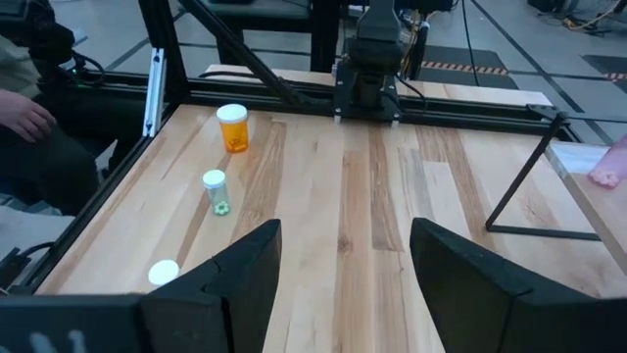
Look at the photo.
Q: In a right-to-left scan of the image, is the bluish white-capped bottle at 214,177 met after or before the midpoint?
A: after
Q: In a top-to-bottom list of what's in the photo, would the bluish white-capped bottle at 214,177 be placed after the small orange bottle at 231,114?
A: yes
